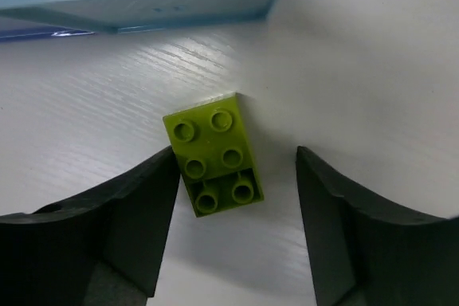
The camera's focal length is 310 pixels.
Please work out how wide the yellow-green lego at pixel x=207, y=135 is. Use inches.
1.2
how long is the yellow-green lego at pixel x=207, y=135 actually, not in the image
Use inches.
1.8
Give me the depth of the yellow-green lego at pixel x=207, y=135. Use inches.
5.2
